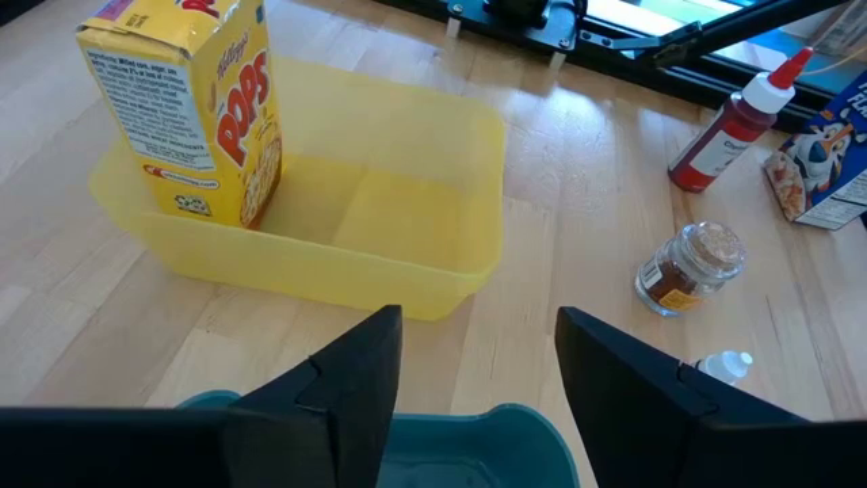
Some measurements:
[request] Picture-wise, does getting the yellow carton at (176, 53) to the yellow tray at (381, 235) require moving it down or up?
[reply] down
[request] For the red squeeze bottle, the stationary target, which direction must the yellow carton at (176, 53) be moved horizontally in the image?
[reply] right
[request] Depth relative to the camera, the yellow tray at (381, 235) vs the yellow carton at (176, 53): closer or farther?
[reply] farther
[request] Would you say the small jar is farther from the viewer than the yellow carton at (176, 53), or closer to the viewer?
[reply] farther
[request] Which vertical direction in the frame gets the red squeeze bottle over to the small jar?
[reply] down
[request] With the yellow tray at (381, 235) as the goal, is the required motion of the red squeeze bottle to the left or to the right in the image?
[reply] left
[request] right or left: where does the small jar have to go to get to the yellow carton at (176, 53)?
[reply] left
